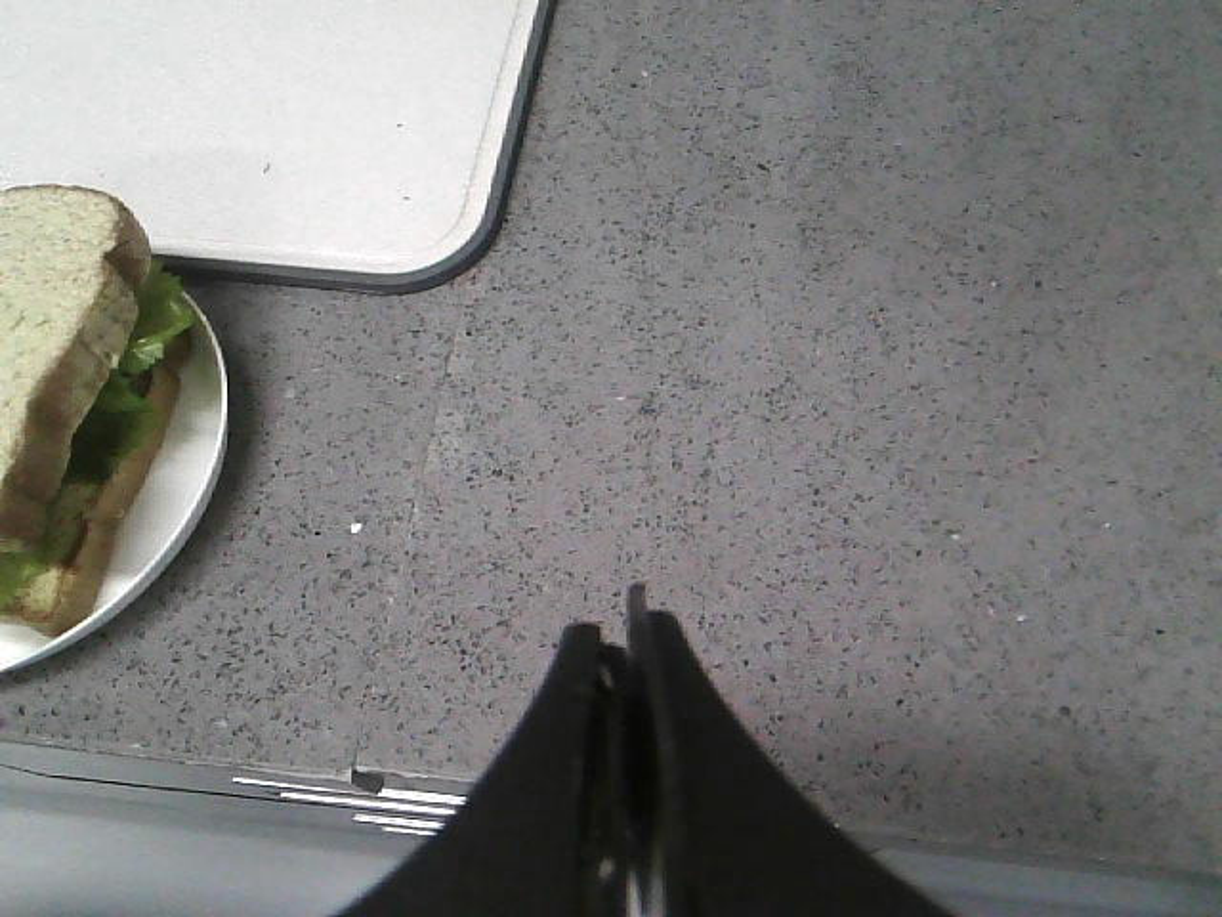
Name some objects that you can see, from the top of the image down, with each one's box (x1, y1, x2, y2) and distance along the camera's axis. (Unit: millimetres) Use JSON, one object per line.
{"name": "white cutting board", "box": [0, 0, 552, 288], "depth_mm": 435}
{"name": "sandwich", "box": [0, 185, 195, 636], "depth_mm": 318}
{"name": "white plate", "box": [0, 304, 227, 672], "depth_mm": 359}

